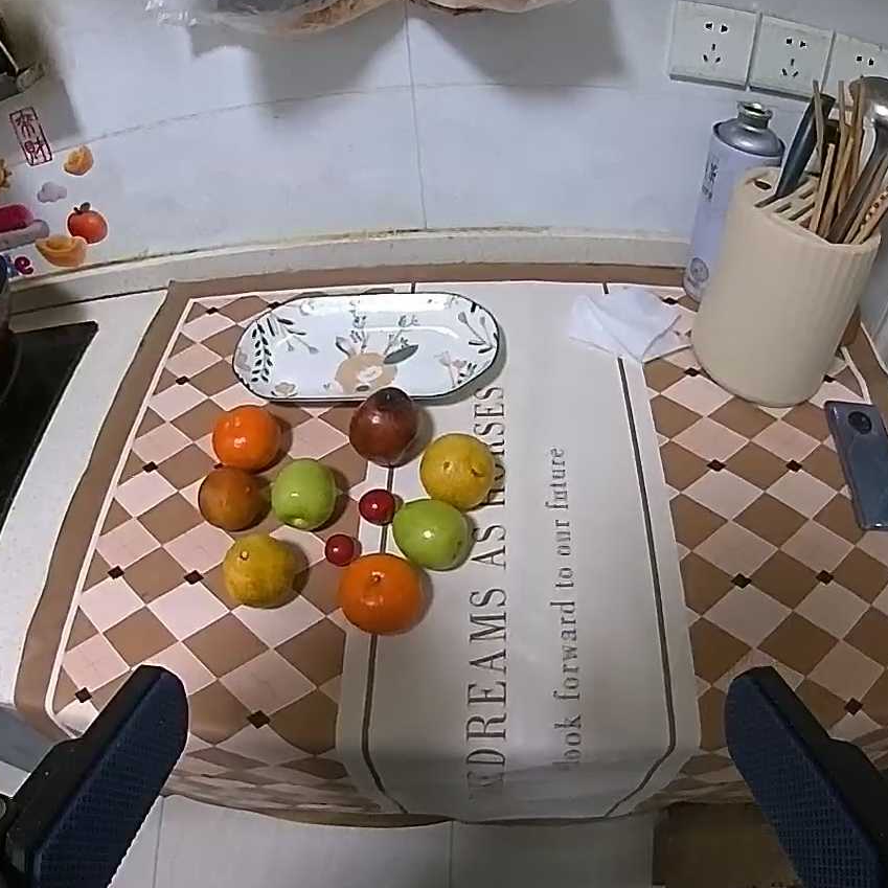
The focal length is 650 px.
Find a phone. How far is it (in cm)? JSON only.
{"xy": [881, 499], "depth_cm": 53.8}
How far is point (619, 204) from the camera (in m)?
0.700
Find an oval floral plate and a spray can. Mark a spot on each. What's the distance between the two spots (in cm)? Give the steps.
Oval floral plate: pixel (317, 348), depth ~ 68.5 cm
Spray can: pixel (742, 145), depth ~ 54.4 cm
Gap across the image ~ 48.2 cm
Depth gap = 68.5 - 54.4 = 14.1 cm
Distance = sqrt(gap across the image**2 + depth gap**2) = sqrt(48.2**2 + 14.1**2) = 50.2 cm
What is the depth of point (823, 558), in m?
0.516
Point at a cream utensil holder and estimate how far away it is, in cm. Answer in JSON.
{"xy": [782, 292], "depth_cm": 51.1}
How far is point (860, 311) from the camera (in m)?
0.700
